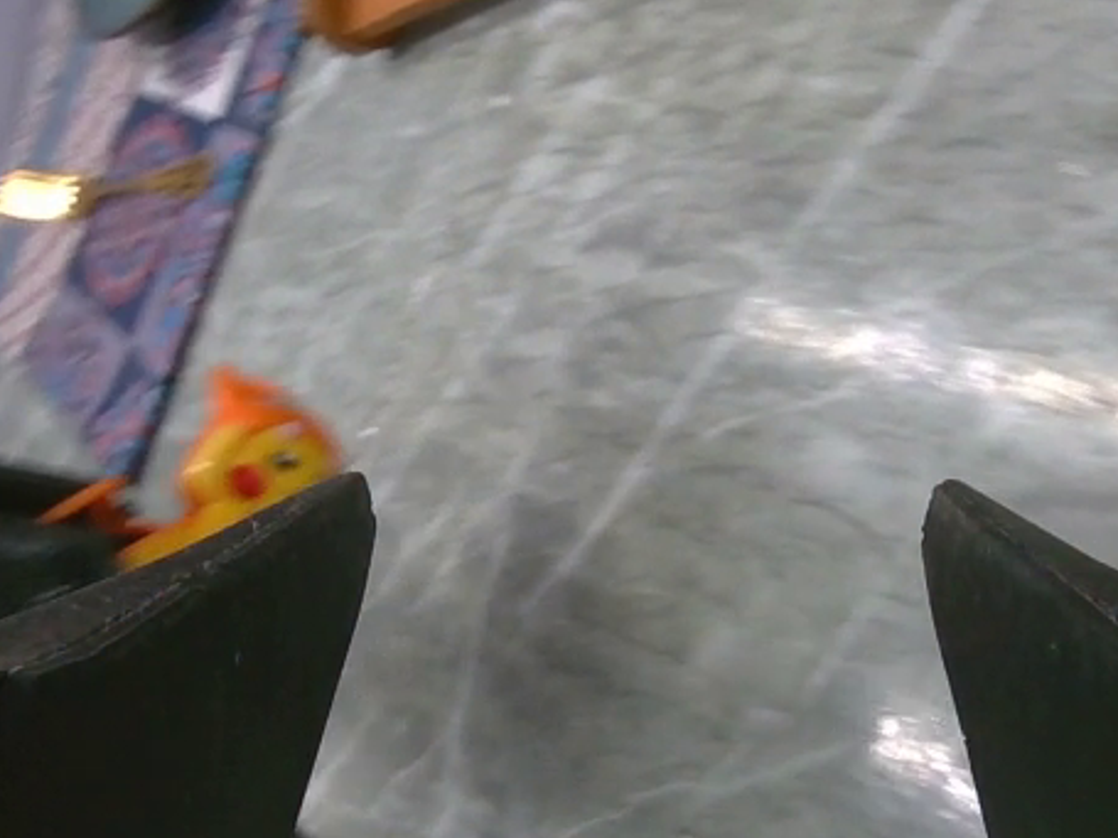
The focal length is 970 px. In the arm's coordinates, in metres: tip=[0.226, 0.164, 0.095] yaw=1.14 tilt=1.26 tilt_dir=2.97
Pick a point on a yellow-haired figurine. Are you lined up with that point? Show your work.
Yellow-haired figurine: pixel (259, 448)
Going straight down, the gripper lands at: (894, 552)
Gap right in the picture ≈ -0.117 m
Gap up in the picture ≈ 0.024 m
Picture right, in the arm's axes = (cos(yaw), sin(yaw)) = (cos(1.14), sin(1.14)) = (0.418, 0.909)
Picture up, in the arm's axes = (-sin(yaw), cos(yaw)) = (-0.909, 0.418)
Move = gap right · picture right + gap up · picture up = -0.117 · (0.418, 0.909) + 0.024 · (-0.909, 0.418) = (-0.071, -0.096) m
Goal = tip + move = (0.226, 0.164) + (-0.071, -0.096) = (0.155, 0.068) m
Distance to move = √((-0.071)² + (-0.096)²) = 0.119 m
Lined up (within 0.02 m)? 0.119 ≥ 0.02, so no
